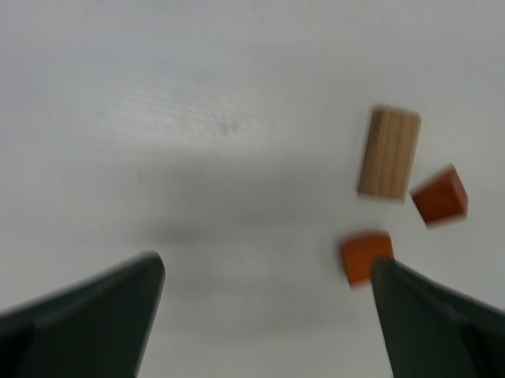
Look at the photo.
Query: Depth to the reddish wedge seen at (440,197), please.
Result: About 0.251 meters.
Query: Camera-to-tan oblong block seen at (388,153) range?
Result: About 0.235 meters.
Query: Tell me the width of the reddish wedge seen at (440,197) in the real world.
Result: Approximately 0.035 meters.
